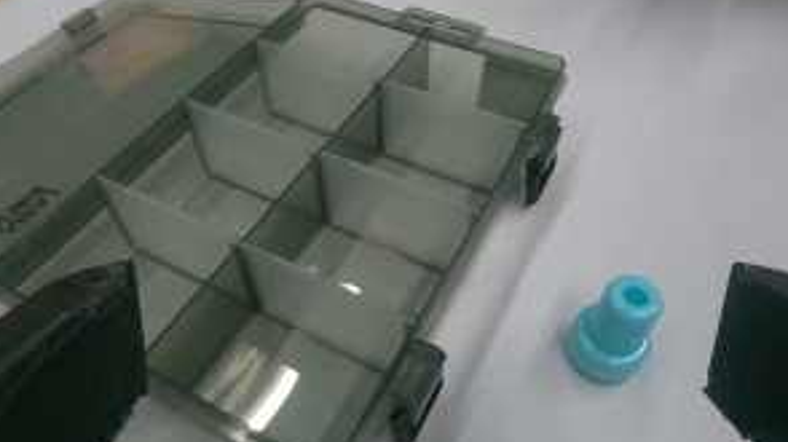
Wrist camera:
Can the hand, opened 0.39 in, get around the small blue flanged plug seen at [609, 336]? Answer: no
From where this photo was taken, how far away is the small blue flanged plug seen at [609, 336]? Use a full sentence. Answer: From the lens, the small blue flanged plug seen at [609, 336] is about 18.6 cm away.
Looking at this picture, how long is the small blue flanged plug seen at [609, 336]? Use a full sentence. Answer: The longest visible dimension of the small blue flanged plug seen at [609, 336] is 3.8 cm.
